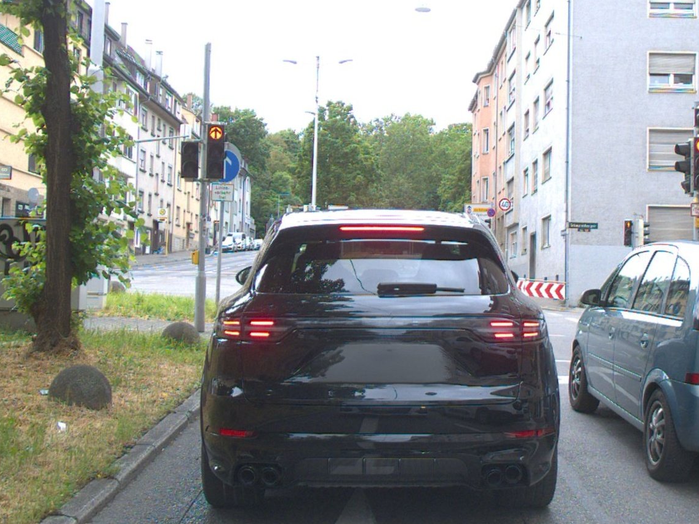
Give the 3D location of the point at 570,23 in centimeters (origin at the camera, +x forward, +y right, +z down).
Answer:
(3675, 829, -856)

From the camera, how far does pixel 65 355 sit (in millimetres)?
9891

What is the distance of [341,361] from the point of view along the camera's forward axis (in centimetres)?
459

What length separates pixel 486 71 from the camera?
64.2 metres

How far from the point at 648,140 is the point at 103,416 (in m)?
31.3

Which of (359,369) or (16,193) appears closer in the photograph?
(359,369)

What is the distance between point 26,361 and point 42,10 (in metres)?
3.26

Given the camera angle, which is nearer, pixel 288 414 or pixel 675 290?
pixel 288 414

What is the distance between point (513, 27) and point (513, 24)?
267 millimetres

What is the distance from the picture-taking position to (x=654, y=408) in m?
6.92

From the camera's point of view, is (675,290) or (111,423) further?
(111,423)

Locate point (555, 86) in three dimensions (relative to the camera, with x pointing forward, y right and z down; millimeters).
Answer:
(39873, 8367, -6789)

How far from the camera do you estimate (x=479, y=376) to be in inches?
192

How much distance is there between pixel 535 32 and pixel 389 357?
43333mm

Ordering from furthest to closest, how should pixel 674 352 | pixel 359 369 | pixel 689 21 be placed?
pixel 689 21, pixel 674 352, pixel 359 369

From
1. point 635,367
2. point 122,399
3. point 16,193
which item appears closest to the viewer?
point 635,367

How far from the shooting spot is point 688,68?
35.9 m

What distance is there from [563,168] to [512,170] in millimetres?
13803

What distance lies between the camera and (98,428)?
730 cm

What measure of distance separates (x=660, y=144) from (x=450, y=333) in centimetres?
3311

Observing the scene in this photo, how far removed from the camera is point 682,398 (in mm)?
6338

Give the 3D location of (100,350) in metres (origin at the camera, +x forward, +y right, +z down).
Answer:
(10.88, -2.68, 0.91)

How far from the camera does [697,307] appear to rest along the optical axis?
21.0 feet
